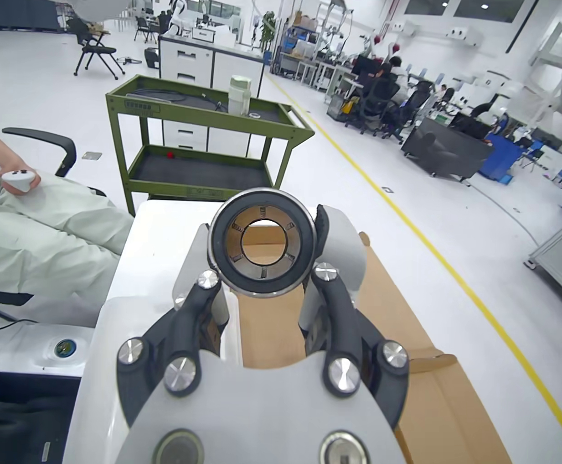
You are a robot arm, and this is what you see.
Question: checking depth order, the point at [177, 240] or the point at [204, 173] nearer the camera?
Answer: the point at [177, 240]

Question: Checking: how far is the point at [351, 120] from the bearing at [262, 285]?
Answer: 4582 millimetres

